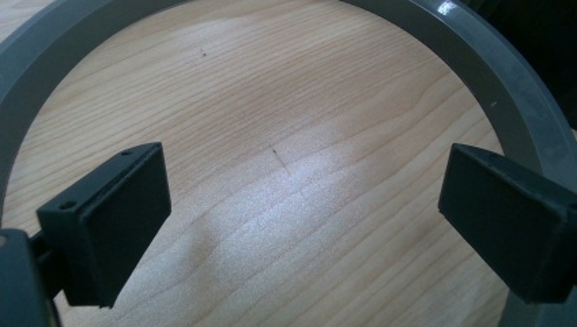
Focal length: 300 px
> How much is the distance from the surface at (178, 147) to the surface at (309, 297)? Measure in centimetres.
roughly 8.7 centimetres
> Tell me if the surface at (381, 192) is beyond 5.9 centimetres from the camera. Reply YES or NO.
YES.
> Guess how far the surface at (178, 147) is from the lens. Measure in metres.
Maybe 0.137 metres.
